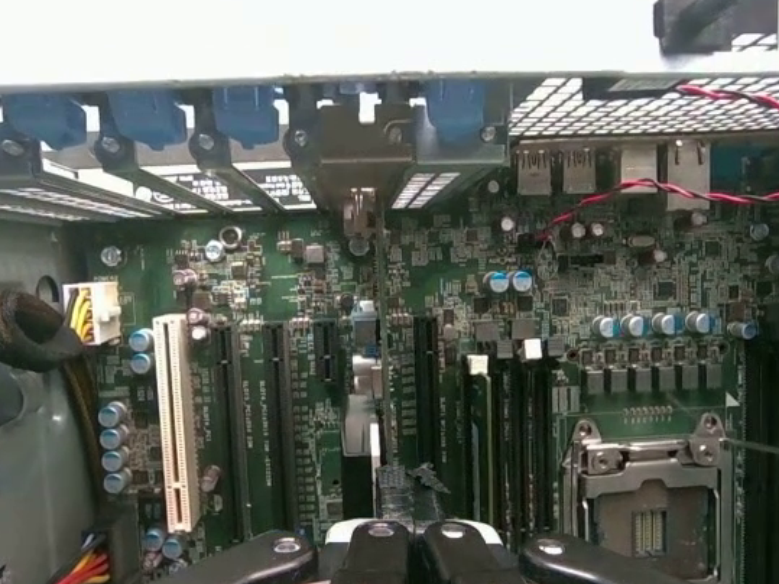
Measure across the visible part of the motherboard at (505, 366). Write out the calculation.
Real size ≈ 28.0 cm
Edge pixels: (100, 353), (765, 375)
Apparent size = sqrt((765 - 100)^2 + (375 - 353)^2) = 665 px
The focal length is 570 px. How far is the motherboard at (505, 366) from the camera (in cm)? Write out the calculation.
Depth = focal length * real size / apparent size = 570 * 28.0 / 665 = 24.0 cm
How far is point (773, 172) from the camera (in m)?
0.23
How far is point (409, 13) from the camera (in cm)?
8.2
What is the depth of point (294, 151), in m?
0.12
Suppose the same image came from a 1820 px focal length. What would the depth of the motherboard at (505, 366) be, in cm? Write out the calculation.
Depth = focal length * real size / apparent size = 1820 * 28.0 / 665 = 76.6 cm
